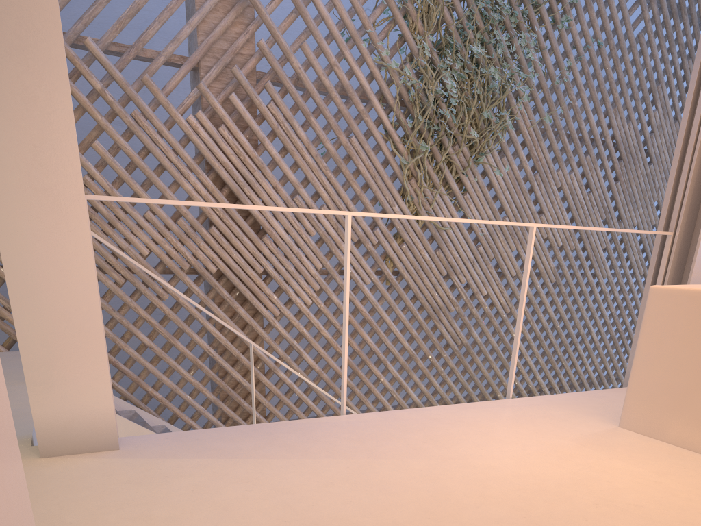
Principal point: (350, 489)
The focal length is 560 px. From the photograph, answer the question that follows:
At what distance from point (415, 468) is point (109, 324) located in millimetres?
1836

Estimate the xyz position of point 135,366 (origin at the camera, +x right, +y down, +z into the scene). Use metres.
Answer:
(-1.50, -0.86, 3.94)

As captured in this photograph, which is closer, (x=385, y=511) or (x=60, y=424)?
(x=385, y=511)

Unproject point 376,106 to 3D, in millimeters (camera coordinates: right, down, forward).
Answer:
(120, -1788, 2630)

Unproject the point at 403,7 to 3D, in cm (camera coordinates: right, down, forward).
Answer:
(24, -222, 260)

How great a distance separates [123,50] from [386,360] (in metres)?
1.75

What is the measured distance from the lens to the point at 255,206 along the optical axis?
1.22m

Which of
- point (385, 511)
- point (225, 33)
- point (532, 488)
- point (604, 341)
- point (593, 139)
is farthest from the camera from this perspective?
point (604, 341)

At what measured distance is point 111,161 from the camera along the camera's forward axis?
2.16 metres

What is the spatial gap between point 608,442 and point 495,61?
2.58m

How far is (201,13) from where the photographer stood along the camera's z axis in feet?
7.19

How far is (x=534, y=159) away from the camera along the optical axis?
323cm

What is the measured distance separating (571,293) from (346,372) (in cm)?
302

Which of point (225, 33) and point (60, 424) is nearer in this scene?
point (60, 424)

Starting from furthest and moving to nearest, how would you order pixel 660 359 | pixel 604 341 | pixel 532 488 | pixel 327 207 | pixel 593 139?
pixel 604 341
pixel 593 139
pixel 327 207
pixel 660 359
pixel 532 488

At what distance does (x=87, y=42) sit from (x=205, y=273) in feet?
2.79

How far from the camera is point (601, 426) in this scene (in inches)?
57.9

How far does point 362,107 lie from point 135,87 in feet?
3.28

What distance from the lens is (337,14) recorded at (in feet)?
12.1

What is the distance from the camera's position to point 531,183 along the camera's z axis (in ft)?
10.8

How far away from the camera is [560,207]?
3454 mm

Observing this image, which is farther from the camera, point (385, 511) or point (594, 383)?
point (594, 383)

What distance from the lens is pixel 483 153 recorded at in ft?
9.75
